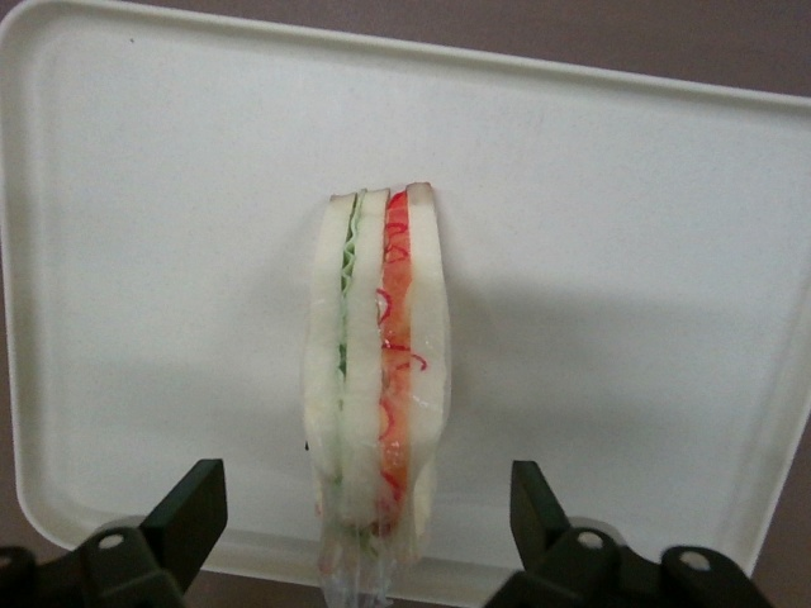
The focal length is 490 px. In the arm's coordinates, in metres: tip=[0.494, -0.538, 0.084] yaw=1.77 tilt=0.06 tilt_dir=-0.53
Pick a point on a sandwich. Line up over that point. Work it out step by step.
Sandwich: pixel (376, 380)
Going straight down, the gripper lands at: (372, 467)
Error right in the picture ~ 0.001 m
Error up in the picture ~ 0.027 m
Picture right, in the arm's axes = (cos(yaw), sin(yaw)) = (cos(1.77), sin(1.77)) = (-0.198, 0.980)
Picture up, in the arm's axes = (-sin(yaw), cos(yaw)) = (-0.980, -0.198)
Move = error right * picture right + error up * picture up = 0.001 * (-0.198, 0.980) + 0.027 * (-0.980, -0.198) = (-0.027, -0.004) m
Target = tip + move = (0.494, -0.538) + (-0.027, -0.004) = (0.467, -0.542) m
Length of the move = sqrt((-0.027)**2 + (-0.004)**2) = 0.027 m
Already lined up (within 0.02 m)? 0.027 >= 0.02, so no
